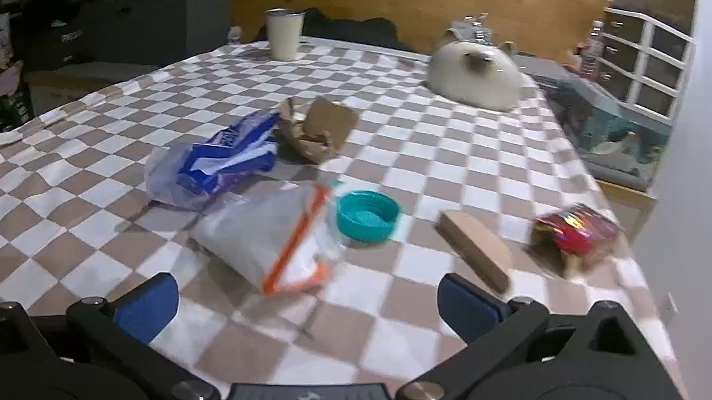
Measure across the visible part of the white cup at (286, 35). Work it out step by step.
Actual size ~ 7.2 cm
Edge pixels: (266, 35), (301, 35)
Size in pixels = 301 - 266 = 35 px
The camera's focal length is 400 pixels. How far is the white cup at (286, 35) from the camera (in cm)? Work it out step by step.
Depth = focal length * actual size / size in pixels = 400 * 7.2 / 35 = 82.3 cm
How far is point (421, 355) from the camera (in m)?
0.198
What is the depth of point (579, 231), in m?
0.261
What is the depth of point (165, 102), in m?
0.536
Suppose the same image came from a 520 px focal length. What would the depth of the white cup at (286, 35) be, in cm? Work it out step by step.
Depth = focal length * actual size / size in pixels = 520 * 7.2 / 35 = 107.0 cm
